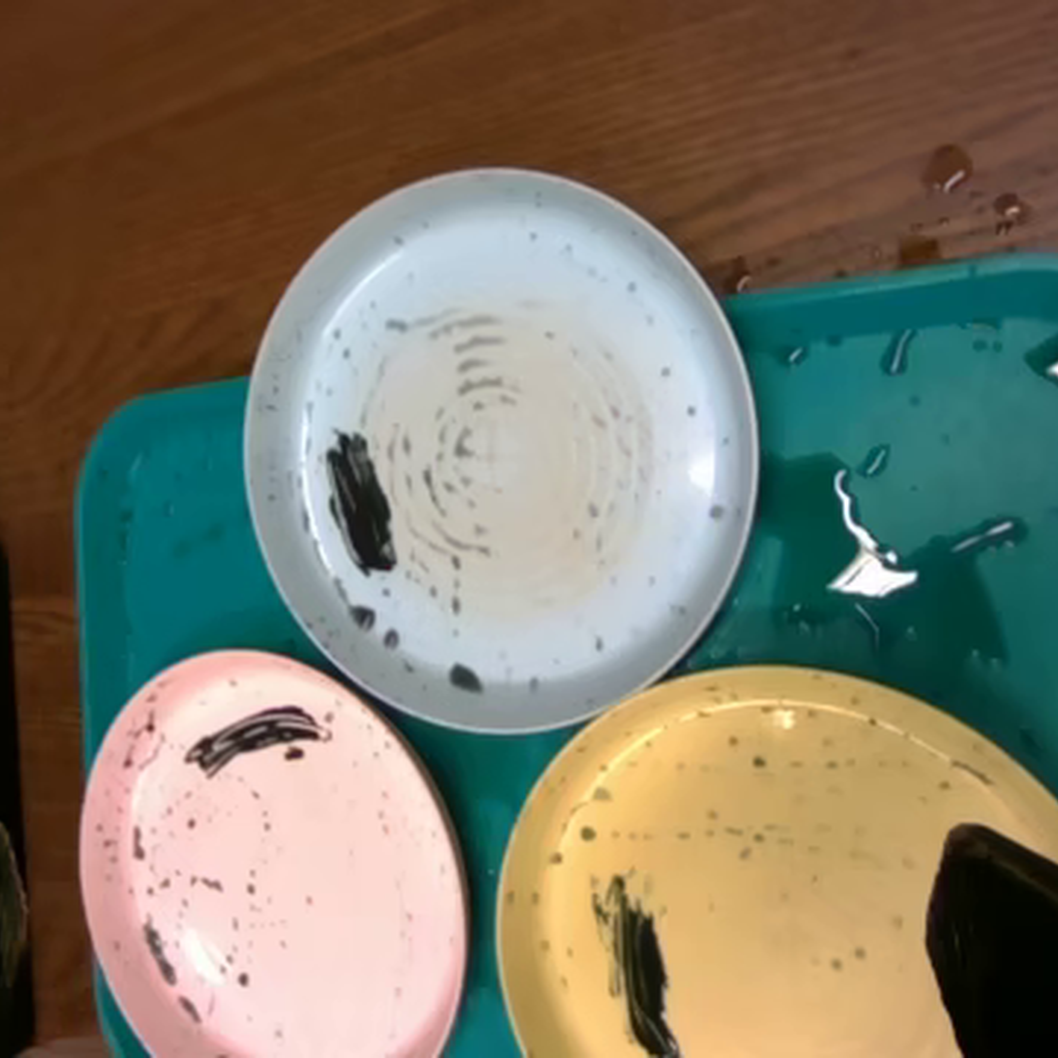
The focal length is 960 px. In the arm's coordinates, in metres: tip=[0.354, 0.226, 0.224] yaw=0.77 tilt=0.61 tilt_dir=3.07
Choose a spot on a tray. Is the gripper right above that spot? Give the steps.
Tray: at (1009, 592)
Where the gripper would land: (777, 644)
Gap right in the picture ≈ 0.065 m
Gap up in the picture ≈ 0.018 m
Picture right, in the arm's axes = (cos(yaw), sin(yaw)) = (cos(0.77), sin(0.77)) = (0.718, 0.696)
Picture up, in the arm's axes = (-sin(yaw), cos(yaw)) = (-0.696, 0.718)
Move = gap right × picture right + gap up × picture up = 0.065 × (0.718, 0.696) + 0.018 × (-0.696, 0.718) = (0.034, 0.058) m
Target = tip + move = (0.354, 0.226) + (0.034, 0.058) = (0.388, 0.284) m
Length of the move = √(0.034² + 0.058²) = 0.067 m
Lined up (within 0.02 m)? 0.067 ≥ 0.02, so no
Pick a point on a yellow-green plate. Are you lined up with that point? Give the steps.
Yellow-green plate: at (803, 865)
Where the gripper would land: (777, 644)
Gap right in the picture ≈ 0.009 m
Gap up in the picture ≈ -0.068 m
Picture right, in the arm's axes = (cos(yaw), sin(yaw)) = (cos(0.77), sin(0.77)) = (0.718, 0.696)
Picture up, in the arm's axes = (-sin(yaw), cos(yaw)) = (-0.696, 0.718)
Move = gap right × picture right + gap up × picture up = 0.009 × (0.718, 0.696) + (-0.068) × (-0.696, 0.718) = (0.054, -0.043) m
Target = tip + move = (0.354, 0.226) + (0.054, -0.043) = (0.408, 0.183) m
Length of the move = √(0.054² + (-0.043)²) = 0.069 m
Lined up (within 0.02 m)? 0.069 ≥ 0.02, so no
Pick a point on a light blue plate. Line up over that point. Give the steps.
Light blue plate: at (506, 442)
Where the gripper would land: (777, 644)
Gap right in the picture ≈ -0.089 m
Gap up in the picture ≈ 0.067 m
Picture right, in the arm's axes = (cos(yaw), sin(yaw)) = (cos(0.77), sin(0.77)) = (0.718, 0.696)
Picture up, in the arm's axes = (-sin(yaw), cos(yaw)) = (-0.696, 0.718)
Move = gap right × picture right + gap up × picture up = -0.089 × (0.718, 0.696) + 0.067 × (-0.696, 0.718) = (-0.111, -0.014) m
Target = tip + move = (0.354, 0.226) + (-0.111, -0.014) = (0.243, 0.212) m
Length of the move = √((-0.111)² + (-0.014)²) = 0.112 m
Lined up already (within 0.02 m)? 0.112 ≥ 0.02, so no
